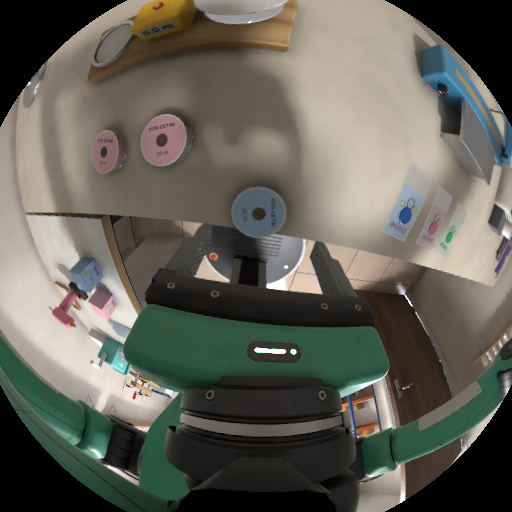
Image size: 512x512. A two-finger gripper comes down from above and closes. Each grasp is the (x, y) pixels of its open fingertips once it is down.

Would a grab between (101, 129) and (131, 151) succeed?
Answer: Yes

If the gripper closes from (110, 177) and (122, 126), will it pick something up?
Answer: Yes

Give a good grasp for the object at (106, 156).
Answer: [[111, 177], [112, 123]]

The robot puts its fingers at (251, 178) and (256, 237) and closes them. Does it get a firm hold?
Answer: Yes

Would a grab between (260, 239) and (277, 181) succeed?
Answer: Yes

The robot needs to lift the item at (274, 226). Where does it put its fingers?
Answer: [[225, 207], [291, 212]]

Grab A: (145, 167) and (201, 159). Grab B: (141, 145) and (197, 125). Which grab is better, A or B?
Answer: B

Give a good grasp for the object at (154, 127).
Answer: [[164, 172], [173, 108]]

